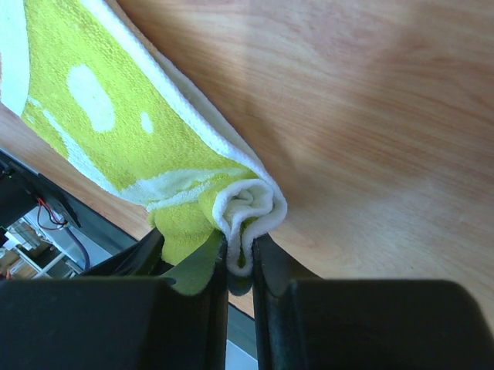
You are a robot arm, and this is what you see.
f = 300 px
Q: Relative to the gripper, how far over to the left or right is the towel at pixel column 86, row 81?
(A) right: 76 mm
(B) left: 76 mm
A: (B)
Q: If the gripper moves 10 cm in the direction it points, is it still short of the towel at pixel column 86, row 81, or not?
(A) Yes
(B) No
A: (B)
